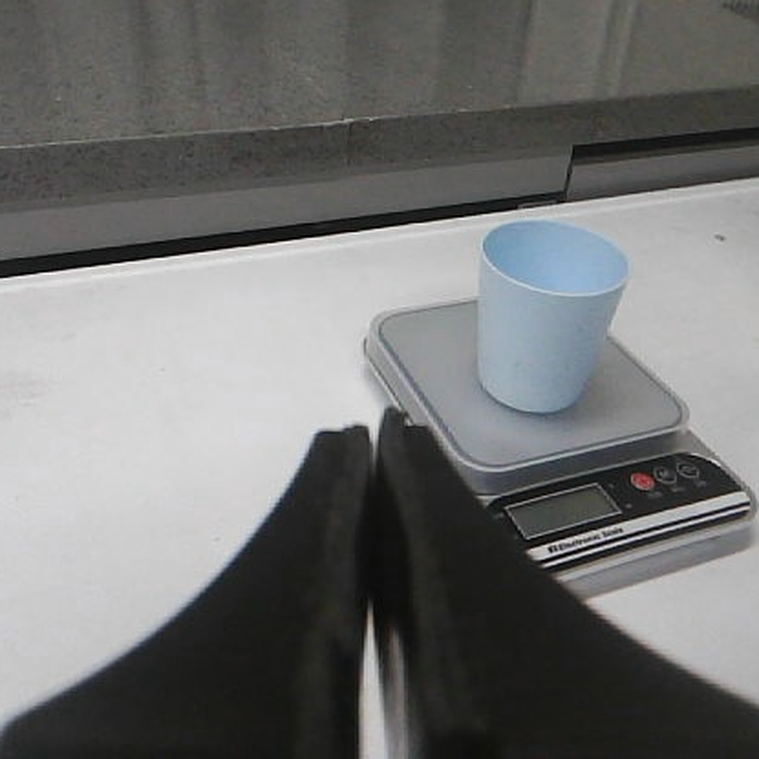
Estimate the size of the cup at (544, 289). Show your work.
True size ≈ 10.2 cm
Endpoints: (505, 402), (568, 223)
Apparent size = √((568 − 505)² + (402 − 223)²) = 190 px
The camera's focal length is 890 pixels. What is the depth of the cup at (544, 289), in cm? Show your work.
Distance = focal length × true size / apparent size = 890 × 10.2 / 190 = 47.8 cm
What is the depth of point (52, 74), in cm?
68.5
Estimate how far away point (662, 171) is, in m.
0.817
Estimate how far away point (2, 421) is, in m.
0.493
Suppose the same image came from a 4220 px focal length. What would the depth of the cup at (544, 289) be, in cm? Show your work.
Distance = focal length × true size / apparent size = 4220 × 10.2 / 190 = 226.5 cm
